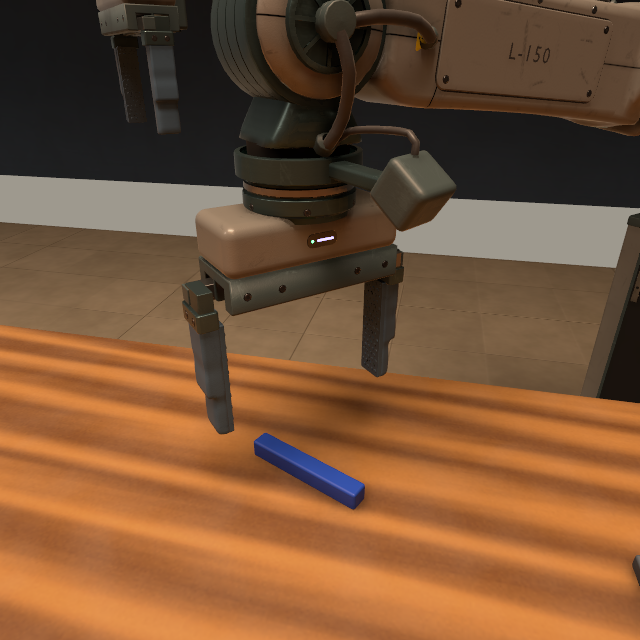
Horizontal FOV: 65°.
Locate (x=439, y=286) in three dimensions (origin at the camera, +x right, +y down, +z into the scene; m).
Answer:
(0.694, -0.195, 2.927)

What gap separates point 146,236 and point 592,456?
12.408 ft

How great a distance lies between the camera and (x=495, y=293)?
9.313ft

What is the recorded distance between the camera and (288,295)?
0.28m

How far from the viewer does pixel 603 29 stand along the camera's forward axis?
296mm

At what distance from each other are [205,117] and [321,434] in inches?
203.76

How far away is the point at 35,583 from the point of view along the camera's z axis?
285 mm

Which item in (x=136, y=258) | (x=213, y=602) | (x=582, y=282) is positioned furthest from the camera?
(x=136, y=258)

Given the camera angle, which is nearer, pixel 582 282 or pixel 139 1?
pixel 139 1

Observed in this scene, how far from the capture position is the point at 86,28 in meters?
4.87

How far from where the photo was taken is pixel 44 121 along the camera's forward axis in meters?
5.40

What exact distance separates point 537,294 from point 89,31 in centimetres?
480.8

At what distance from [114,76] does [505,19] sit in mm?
5682

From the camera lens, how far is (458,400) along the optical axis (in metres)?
0.44

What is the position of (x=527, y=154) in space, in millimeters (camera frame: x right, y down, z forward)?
(1849, -1475, 4489)

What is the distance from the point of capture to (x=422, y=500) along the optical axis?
33.9cm

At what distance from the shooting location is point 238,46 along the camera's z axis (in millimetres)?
228

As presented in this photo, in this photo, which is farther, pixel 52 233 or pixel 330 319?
pixel 52 233

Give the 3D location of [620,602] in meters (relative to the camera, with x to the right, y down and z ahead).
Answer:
(0.164, 0.154, 0.275)

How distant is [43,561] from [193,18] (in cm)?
529.4

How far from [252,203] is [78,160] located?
20.020 feet

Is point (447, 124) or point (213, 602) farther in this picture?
point (447, 124)

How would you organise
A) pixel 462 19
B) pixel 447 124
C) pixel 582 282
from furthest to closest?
pixel 447 124, pixel 582 282, pixel 462 19
